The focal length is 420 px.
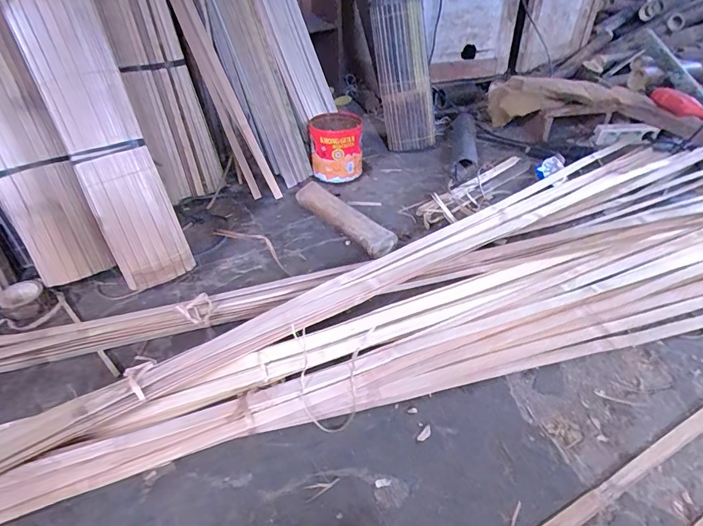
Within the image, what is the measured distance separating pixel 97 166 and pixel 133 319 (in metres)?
0.303

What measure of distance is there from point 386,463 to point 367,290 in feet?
1.020

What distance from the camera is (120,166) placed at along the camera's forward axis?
80.5 cm

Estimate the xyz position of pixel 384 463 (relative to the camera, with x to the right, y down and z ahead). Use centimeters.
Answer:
(4.7, 28.6, 59.5)

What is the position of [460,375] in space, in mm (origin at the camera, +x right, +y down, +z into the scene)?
(183, 189, 698)

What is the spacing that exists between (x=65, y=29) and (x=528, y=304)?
3.346 ft

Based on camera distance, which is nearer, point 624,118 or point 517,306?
point 517,306

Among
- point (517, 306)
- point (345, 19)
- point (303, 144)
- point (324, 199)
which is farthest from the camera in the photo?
point (345, 19)

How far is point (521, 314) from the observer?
0.773m

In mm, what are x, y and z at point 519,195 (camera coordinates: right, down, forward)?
(429, -173, 1064)

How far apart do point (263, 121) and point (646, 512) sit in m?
1.212

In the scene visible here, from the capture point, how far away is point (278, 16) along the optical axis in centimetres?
126.5

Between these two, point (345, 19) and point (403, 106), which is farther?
point (345, 19)

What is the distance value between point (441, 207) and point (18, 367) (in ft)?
3.060

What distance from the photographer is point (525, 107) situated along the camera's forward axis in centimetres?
132.0

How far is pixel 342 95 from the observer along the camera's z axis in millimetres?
1683

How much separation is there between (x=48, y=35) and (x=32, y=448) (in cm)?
74.1

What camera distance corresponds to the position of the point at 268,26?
1203mm

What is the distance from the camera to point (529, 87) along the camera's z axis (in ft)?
4.256

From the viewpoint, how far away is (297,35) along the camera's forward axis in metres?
1.307

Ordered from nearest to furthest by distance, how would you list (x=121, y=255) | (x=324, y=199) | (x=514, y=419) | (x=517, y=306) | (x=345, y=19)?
1. (x=514, y=419)
2. (x=517, y=306)
3. (x=121, y=255)
4. (x=324, y=199)
5. (x=345, y=19)

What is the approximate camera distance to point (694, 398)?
66.2 cm

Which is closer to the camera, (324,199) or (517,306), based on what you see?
(517,306)
